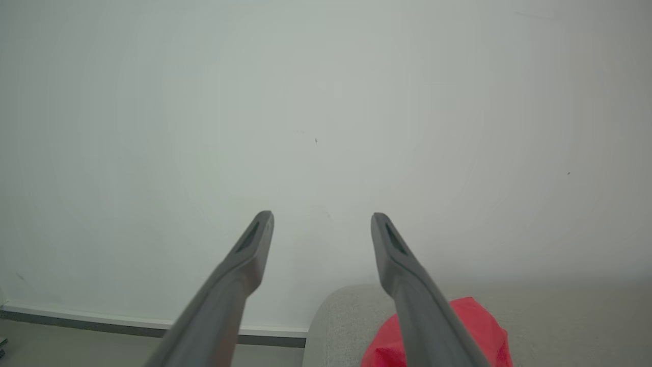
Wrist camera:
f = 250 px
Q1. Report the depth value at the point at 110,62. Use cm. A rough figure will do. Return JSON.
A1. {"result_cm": 50}

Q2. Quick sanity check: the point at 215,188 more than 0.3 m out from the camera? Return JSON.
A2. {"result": true}

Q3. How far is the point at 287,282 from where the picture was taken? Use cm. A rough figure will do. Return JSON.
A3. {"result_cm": 64}

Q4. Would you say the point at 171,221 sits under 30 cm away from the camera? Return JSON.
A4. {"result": false}

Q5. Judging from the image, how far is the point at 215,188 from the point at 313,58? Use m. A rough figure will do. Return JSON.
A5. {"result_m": 0.35}

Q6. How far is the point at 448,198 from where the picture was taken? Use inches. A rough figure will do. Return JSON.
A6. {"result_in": 21}

